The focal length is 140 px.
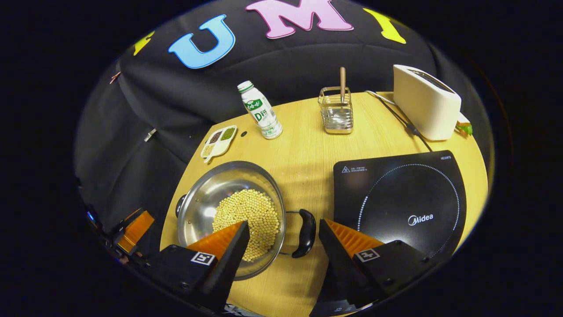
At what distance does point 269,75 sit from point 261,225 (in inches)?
26.69

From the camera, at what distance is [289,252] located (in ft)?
0.713

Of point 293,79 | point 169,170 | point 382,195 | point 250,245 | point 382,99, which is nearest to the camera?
point 382,195

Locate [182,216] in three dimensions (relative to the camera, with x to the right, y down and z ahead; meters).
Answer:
(-0.249, 0.154, 0.259)

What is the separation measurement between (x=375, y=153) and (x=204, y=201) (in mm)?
441

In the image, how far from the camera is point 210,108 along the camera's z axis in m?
0.701

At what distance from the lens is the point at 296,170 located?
1.074 feet

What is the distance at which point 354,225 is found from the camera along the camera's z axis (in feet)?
0.532

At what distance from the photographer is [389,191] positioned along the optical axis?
0.543 ft

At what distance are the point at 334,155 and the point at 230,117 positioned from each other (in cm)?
69.5

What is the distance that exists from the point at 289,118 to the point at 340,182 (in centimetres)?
34.9

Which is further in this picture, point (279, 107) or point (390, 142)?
point (279, 107)

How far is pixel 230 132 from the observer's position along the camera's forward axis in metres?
0.542

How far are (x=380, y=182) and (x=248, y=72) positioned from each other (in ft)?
2.330

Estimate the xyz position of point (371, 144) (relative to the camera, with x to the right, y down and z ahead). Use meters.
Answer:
(0.216, -0.049, 0.288)

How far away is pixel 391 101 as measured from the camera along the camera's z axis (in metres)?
0.334

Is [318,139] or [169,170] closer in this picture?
[318,139]

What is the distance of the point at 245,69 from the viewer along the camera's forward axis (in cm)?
51.8

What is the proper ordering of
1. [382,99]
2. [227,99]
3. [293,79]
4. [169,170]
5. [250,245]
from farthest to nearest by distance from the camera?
[169,170] > [227,99] > [293,79] > [382,99] > [250,245]

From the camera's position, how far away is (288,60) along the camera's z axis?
473mm

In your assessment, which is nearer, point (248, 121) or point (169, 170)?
point (248, 121)

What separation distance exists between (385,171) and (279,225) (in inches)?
8.72

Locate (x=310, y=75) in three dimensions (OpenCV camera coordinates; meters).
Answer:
(0.132, -0.462, 0.536)
